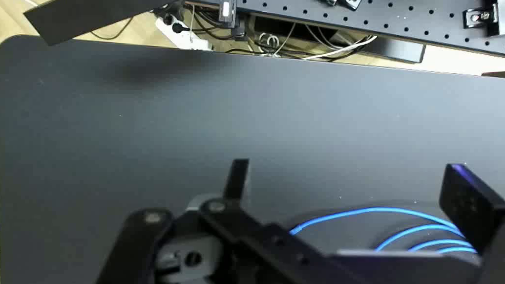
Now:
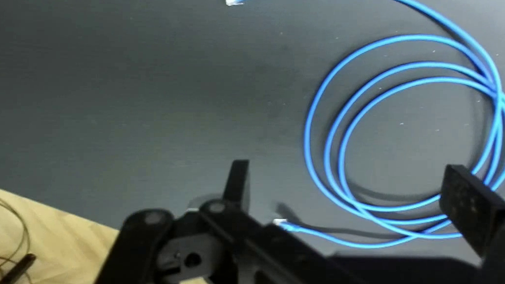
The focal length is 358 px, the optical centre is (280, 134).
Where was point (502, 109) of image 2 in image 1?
hidden
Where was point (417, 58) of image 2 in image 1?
[420, 241]
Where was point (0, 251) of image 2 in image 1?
out of view
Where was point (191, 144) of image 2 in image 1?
out of view
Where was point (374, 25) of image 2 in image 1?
[383, 228]
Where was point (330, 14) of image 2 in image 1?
[351, 229]
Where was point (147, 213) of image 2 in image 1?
on the gripper
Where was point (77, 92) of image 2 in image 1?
out of view
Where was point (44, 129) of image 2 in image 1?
out of view
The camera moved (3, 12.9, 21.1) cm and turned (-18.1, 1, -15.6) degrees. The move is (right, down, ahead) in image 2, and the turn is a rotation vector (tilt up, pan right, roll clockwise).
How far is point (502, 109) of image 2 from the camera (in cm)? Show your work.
Match in image 1: hidden, so can't triangulate
Estimated depth ≈ 43.3 cm
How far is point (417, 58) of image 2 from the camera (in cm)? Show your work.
Match in image 1: (420, 241)
Lens distortion: small
Without the rotation = (420, 241) rotated by (18.1, -1, 15.6) degrees = (388, 156)
Parallax in y = 156 - 58 = 98 px
Pixels from centre = 156 - 134 = 22 px
Depth = (focal length × move down - pixels from centre × move ahead) / parallax = (358 × 12.9 - 22 × 21.1) / 98 = (4618.2 - 464.2) / 98 = 4154 / 98 = 42.4 cm
